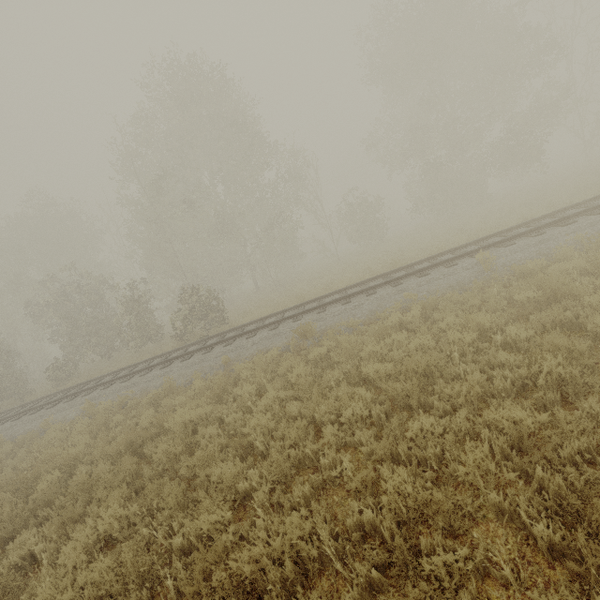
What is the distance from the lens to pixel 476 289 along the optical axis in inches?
356

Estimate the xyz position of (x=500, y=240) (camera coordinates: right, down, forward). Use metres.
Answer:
(7.18, -2.13, 10.76)

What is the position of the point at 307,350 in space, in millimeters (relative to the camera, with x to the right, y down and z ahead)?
(221, 1577, 9430)

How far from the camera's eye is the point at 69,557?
4406 millimetres

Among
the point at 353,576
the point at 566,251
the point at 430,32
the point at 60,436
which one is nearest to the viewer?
the point at 353,576

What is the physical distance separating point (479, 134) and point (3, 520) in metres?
32.7

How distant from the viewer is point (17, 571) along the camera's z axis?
5.10m

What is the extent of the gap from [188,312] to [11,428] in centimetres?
880

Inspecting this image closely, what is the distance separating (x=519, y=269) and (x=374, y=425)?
248 inches

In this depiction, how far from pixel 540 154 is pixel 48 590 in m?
30.9

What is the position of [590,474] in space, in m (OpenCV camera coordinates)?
(2.83, 1.71, 2.93)

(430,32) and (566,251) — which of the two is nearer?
(566,251)

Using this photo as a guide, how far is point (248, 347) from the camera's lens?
11.2m

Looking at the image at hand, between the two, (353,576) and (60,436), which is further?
(60,436)

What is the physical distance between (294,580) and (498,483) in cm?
258

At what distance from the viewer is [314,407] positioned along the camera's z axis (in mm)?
6043

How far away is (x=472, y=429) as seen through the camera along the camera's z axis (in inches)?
170

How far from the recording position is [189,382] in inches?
418

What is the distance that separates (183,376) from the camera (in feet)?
35.9

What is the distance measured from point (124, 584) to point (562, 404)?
6.39m

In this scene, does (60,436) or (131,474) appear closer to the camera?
(131,474)

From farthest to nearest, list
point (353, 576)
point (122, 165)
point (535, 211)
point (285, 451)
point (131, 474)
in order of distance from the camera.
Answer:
point (122, 165)
point (535, 211)
point (131, 474)
point (285, 451)
point (353, 576)
